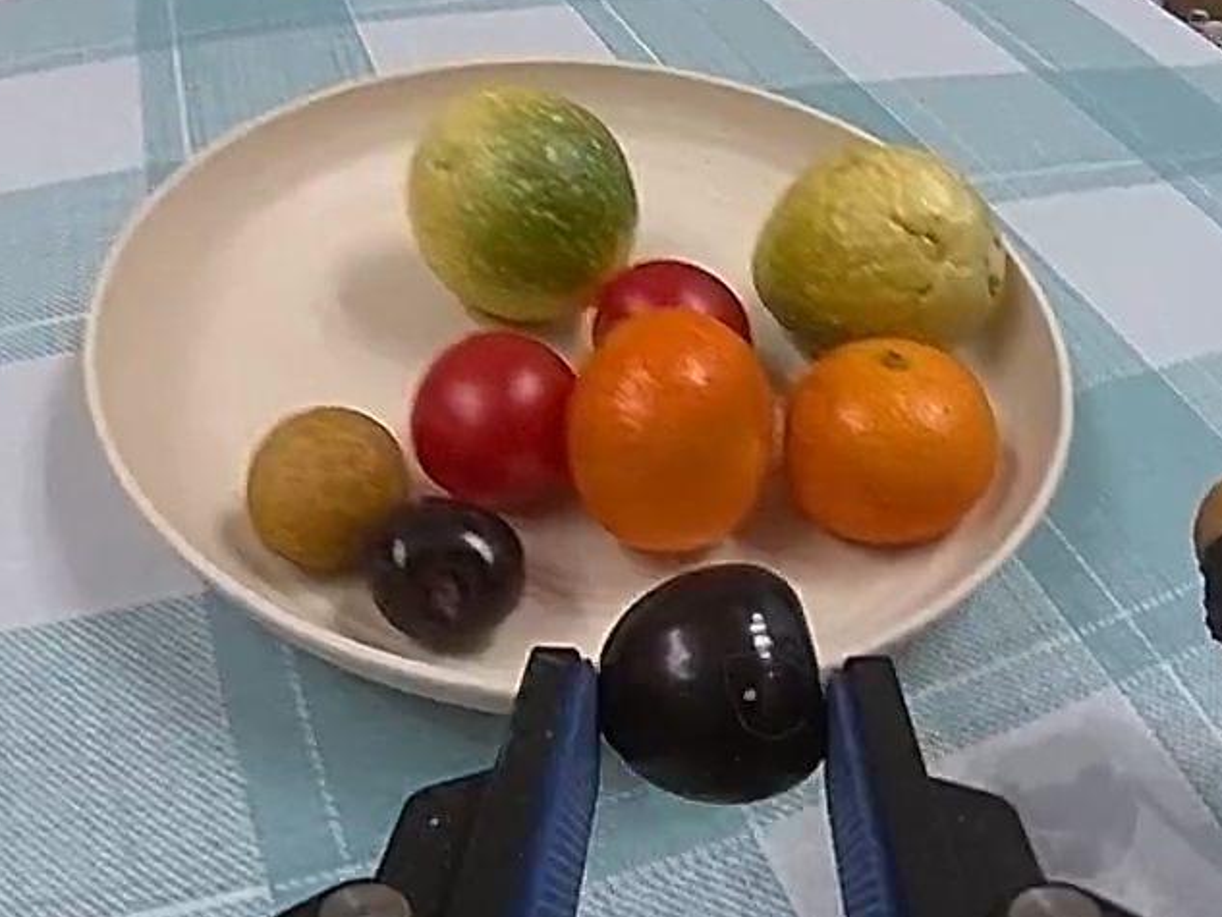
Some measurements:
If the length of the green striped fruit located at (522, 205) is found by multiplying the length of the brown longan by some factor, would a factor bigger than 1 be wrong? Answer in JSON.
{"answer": "no"}
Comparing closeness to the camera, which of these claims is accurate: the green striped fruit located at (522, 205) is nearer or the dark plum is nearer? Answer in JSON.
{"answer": "the dark plum is nearer"}
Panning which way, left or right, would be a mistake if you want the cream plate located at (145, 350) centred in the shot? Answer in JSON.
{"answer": "right"}
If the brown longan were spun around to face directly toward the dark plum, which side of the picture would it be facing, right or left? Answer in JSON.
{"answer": "right"}
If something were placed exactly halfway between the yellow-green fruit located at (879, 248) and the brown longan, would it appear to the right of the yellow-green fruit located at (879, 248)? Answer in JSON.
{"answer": "no"}
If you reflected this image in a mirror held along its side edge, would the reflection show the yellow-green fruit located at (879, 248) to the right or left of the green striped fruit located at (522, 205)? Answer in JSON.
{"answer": "left"}
